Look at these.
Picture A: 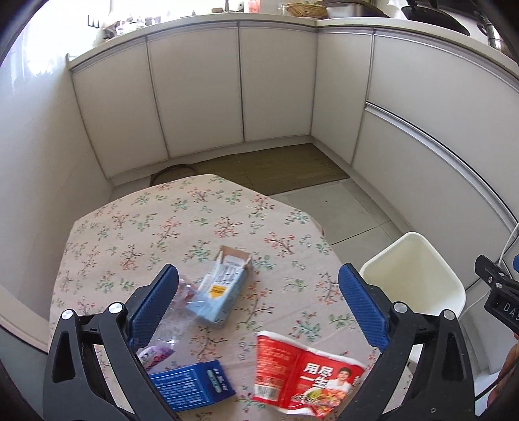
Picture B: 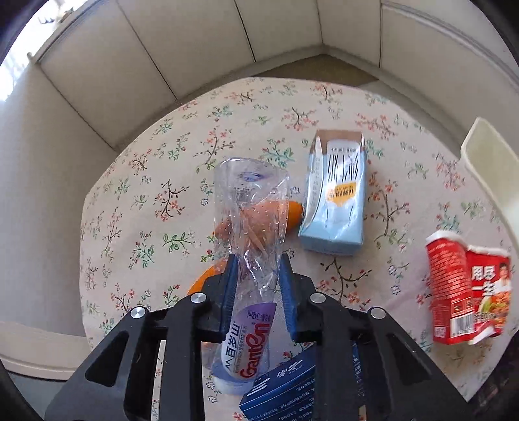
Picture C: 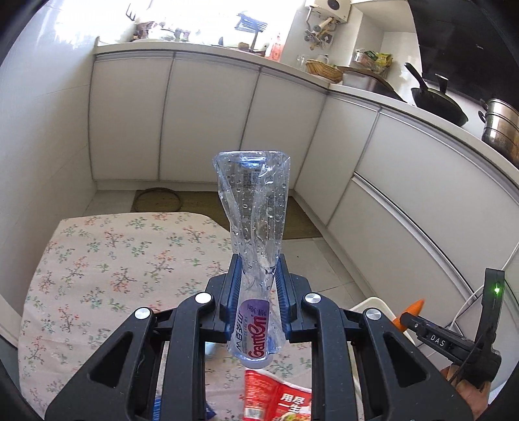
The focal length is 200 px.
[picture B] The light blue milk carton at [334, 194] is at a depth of 16.0 cm.
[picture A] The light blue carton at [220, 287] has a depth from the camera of 25.9 cm.
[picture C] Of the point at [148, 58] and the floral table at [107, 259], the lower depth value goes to the floral table at [107, 259].
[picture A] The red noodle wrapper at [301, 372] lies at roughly 17.5 cm from the camera.
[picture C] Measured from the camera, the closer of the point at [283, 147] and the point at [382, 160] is the point at [382, 160].
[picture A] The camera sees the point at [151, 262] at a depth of 31.6 cm.
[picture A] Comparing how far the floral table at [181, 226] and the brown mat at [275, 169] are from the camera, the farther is the brown mat.
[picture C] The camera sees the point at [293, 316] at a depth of 7.0 cm.
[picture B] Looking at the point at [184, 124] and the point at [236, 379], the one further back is the point at [184, 124].
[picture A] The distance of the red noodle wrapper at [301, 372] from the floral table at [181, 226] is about 32.6 cm.
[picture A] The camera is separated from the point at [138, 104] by 68.6 cm.
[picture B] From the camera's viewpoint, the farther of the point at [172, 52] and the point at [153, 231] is the point at [172, 52].
